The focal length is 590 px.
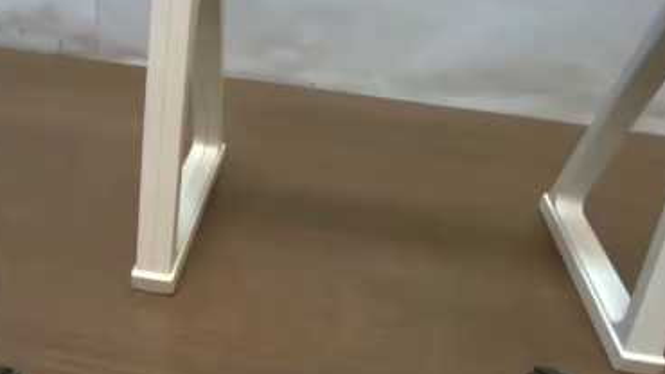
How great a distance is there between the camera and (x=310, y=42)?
611mm

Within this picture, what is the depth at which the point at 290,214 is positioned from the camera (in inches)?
17.13

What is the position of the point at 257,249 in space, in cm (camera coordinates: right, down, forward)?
(-5.1, 4.2, 39.5)

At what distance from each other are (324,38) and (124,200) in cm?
28.9

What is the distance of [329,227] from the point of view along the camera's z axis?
0.430m

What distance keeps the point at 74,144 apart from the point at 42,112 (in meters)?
0.067

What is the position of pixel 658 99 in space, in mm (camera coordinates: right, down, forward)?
(338, -91, 651)

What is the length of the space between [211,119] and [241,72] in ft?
0.622

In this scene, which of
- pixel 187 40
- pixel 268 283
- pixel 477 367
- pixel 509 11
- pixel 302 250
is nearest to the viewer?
pixel 187 40

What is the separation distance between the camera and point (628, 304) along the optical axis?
386 millimetres

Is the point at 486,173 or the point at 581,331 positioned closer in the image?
the point at 581,331

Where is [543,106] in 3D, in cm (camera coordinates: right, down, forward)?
(22.2, -8.5, 65.1)

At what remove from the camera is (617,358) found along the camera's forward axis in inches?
13.91

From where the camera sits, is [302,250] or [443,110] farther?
[443,110]

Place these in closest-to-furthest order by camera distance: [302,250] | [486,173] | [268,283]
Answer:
[268,283] → [302,250] → [486,173]

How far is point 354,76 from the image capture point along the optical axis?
631 millimetres

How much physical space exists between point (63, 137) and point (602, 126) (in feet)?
1.347

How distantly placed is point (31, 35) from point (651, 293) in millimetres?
600

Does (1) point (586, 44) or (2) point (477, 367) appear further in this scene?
(1) point (586, 44)

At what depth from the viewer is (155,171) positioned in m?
0.321

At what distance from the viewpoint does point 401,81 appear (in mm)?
634

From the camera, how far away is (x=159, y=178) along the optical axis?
322mm

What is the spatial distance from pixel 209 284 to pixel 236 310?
2.7 centimetres
